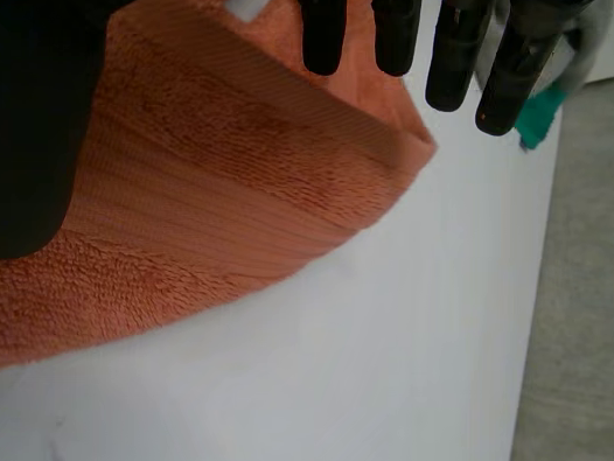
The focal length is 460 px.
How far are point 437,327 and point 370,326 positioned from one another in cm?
10.3

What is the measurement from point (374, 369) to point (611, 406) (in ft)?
1.23

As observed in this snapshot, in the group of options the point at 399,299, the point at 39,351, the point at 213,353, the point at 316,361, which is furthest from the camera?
the point at 399,299

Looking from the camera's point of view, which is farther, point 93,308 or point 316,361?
point 316,361

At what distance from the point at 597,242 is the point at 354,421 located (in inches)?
20.55

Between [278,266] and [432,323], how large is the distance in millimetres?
209

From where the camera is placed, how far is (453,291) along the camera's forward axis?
41.7cm

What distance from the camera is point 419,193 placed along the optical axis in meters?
0.37

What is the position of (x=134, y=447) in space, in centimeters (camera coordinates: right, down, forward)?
(-7.0, 8.8, 18.4)

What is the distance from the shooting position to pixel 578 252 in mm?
647

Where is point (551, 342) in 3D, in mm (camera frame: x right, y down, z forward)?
(319, 146, 594)

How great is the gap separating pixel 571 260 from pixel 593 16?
323 mm

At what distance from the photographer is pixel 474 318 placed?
0.46 metres

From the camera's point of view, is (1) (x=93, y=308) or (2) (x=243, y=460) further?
(2) (x=243, y=460)

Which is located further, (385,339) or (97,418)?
(385,339)

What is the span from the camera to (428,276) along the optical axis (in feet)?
1.25

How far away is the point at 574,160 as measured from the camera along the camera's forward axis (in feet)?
2.44

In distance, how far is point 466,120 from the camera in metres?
0.46

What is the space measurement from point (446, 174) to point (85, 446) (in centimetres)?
34.7

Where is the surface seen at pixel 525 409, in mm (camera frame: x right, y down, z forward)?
(271, 221, 564)

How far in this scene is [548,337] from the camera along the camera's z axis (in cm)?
60.1

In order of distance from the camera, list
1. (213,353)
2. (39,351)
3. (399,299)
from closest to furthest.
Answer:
(39,351), (213,353), (399,299)

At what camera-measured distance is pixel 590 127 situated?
0.76m
